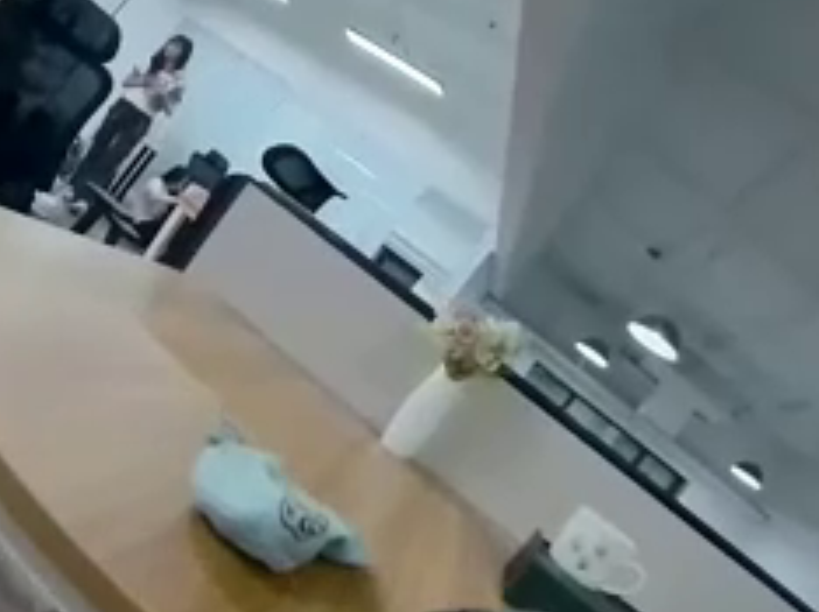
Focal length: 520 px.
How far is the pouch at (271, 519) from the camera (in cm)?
37.1
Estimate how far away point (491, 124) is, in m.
5.358
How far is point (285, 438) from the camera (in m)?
0.620
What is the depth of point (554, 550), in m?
0.691
